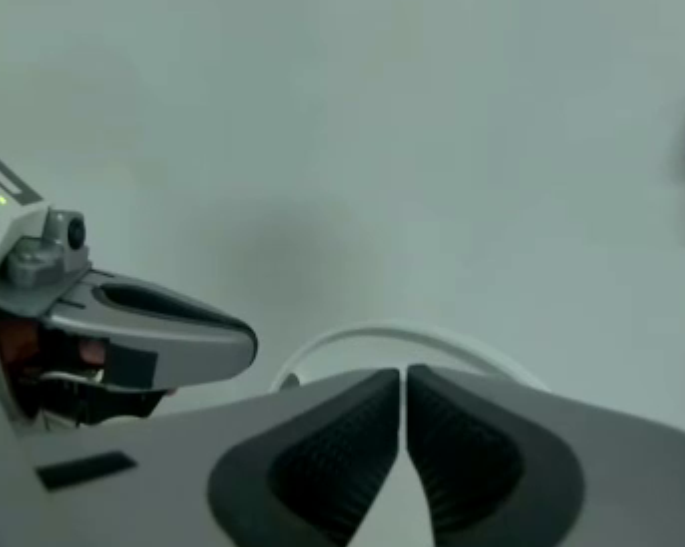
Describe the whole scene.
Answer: Two grey gripper fingers with black pads reach in from the bottom of the photo and nearly meet at their tips. Another grey and black gripper comes in from the left, and a round white object with a raised rim is partly hidden behind the fingers. The background is a plain, pale surface with a few soft shadows.
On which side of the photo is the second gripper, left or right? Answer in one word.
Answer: Left
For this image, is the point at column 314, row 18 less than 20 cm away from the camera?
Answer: No
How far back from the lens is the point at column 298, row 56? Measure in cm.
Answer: 54.2
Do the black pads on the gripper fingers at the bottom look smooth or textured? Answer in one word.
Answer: Textured
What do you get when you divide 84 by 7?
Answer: It's 12.
